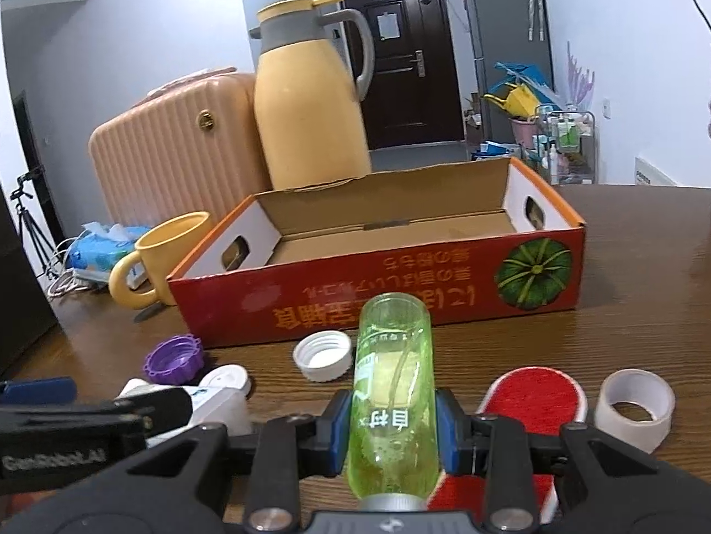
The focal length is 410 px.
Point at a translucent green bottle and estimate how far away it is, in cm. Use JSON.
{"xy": [393, 443], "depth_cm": 11.7}
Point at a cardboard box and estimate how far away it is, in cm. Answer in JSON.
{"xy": [476, 250], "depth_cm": 28.0}
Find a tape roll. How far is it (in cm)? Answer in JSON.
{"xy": [641, 387], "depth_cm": 20.3}
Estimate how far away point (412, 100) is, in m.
4.222
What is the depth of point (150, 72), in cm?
239.7
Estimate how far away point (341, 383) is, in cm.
27.9
